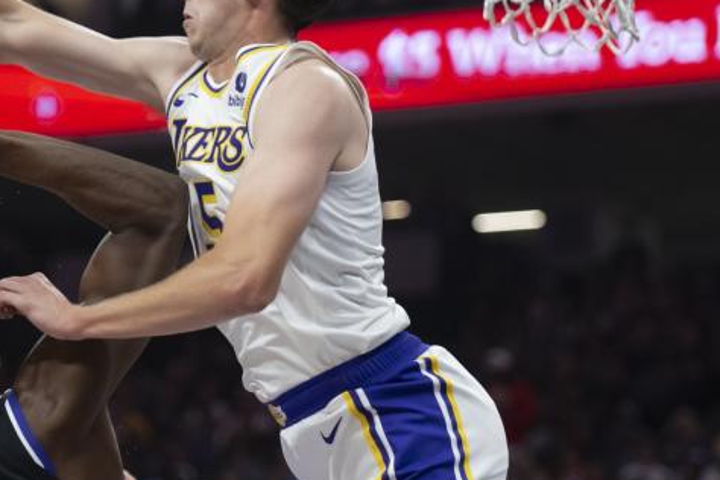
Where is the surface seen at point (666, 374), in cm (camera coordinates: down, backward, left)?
(102, -1435, -231)

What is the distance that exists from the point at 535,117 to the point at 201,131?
43.6ft

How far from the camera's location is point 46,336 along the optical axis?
3474mm

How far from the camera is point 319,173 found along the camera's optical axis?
364 cm

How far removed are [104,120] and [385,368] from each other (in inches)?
396

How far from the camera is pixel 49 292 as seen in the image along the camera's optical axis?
3339 millimetres

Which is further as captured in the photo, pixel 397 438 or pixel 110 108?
pixel 110 108

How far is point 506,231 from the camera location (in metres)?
20.7

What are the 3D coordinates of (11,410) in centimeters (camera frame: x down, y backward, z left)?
(31, -334, 63)

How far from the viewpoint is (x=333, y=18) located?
45.7 ft

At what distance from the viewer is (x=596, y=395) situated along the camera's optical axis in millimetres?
14455

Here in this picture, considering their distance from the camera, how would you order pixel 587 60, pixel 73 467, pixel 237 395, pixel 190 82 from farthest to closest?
pixel 237 395, pixel 587 60, pixel 190 82, pixel 73 467

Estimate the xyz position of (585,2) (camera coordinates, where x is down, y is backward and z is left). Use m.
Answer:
(-0.56, -4.49, -0.53)

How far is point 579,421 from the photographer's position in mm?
13884

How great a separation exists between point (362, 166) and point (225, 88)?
1.06ft

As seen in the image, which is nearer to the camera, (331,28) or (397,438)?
(397,438)

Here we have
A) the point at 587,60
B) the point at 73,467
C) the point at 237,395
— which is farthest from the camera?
the point at 237,395

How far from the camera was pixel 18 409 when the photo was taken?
11.0ft

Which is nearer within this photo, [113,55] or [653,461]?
[113,55]

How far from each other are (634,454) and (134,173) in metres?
10.3

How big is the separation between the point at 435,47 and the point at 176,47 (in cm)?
939

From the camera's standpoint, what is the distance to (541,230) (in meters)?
20.1

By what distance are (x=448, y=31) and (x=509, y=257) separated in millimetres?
4609
